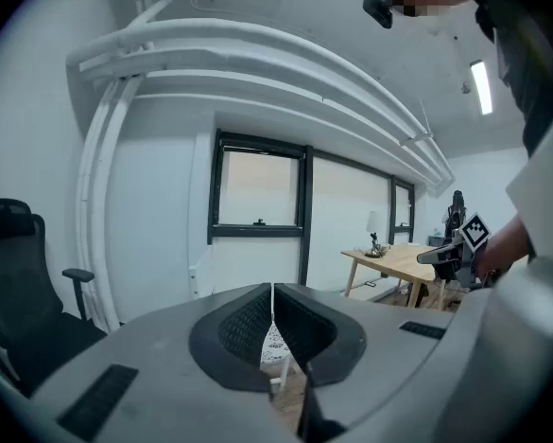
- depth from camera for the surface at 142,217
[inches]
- Approximately 27.6 inches
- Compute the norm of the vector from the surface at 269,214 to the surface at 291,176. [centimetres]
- Approximately 43.9 centimetres
